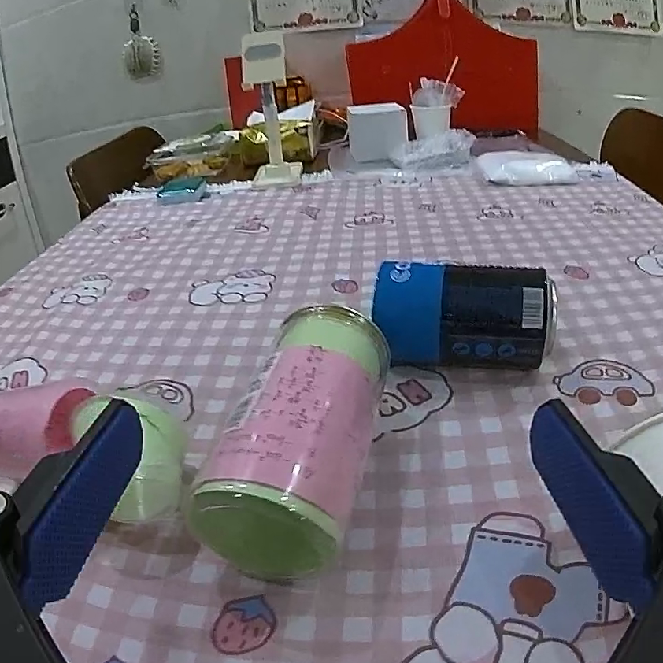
Give me the width of the blue-black can, please.
Options: 2.4 inches | 3.4 inches | 1.7 inches | 1.2 inches
-> 2.4 inches
Seen from the camera, which is farther off, the white paper cup seen at (430, 119) or the blue-black can?
Options: the white paper cup | the blue-black can
-> the white paper cup
The blue-black can: how long?
Options: 8.9 inches | 4.3 inches | 1.0 inches | 2.1 inches
-> 4.3 inches
